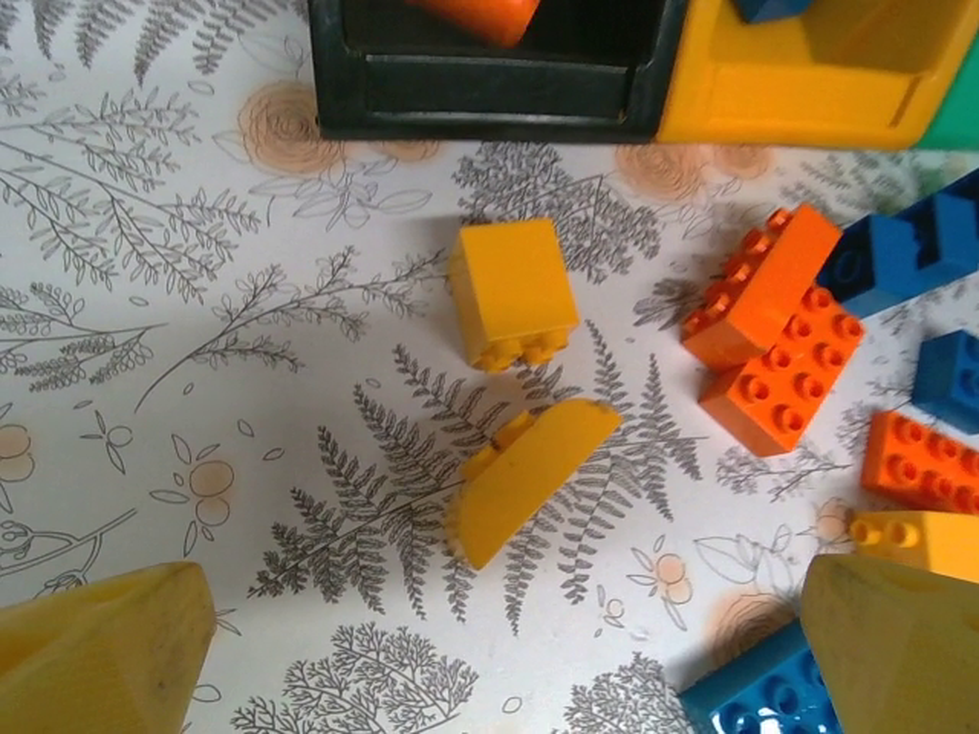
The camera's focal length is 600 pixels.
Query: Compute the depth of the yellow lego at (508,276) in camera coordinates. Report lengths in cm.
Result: 18.9 centimeters
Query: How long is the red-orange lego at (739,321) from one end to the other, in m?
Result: 0.070 meters
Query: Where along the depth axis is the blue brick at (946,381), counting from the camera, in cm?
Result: 23.7 centimeters
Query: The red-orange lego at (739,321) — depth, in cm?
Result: 20.3 centimeters
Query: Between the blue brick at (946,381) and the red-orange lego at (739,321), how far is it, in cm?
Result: 10.5 centimeters
